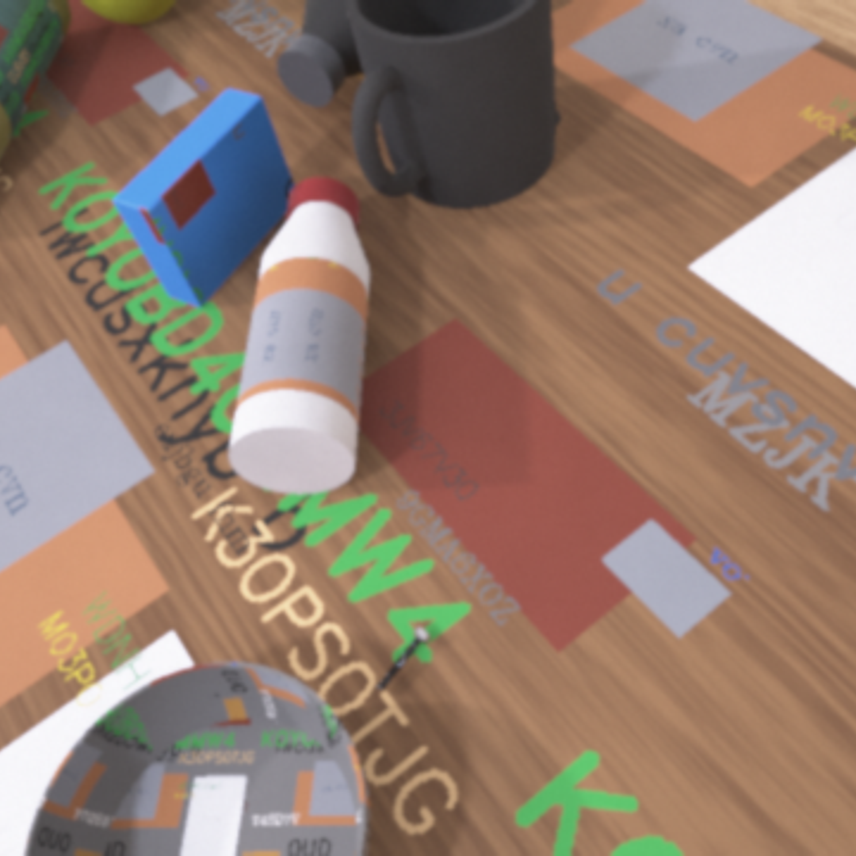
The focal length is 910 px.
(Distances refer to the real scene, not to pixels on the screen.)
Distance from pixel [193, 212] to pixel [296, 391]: 11.3 centimetres
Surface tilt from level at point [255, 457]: 90°
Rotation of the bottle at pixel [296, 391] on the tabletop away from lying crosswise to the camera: 89°
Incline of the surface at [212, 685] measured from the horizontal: 78°
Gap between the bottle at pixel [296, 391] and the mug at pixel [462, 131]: 0.8 centimetres
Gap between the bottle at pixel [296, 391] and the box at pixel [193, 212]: 2.1 centimetres
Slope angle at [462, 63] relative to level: 90°
